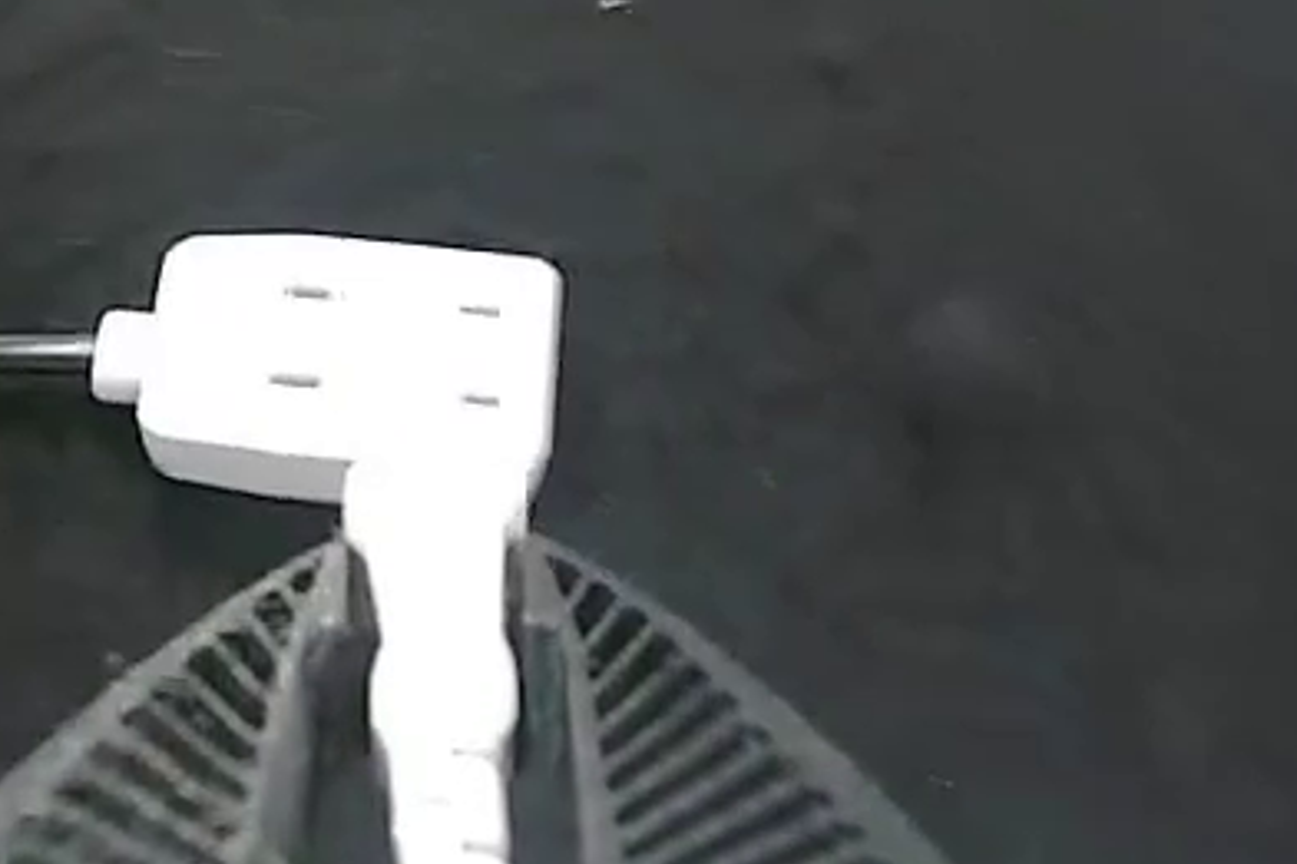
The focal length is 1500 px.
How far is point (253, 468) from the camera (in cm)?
17.9
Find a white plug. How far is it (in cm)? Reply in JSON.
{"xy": [282, 359], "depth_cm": 17.8}
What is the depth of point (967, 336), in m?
0.212
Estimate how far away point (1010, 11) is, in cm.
23.6
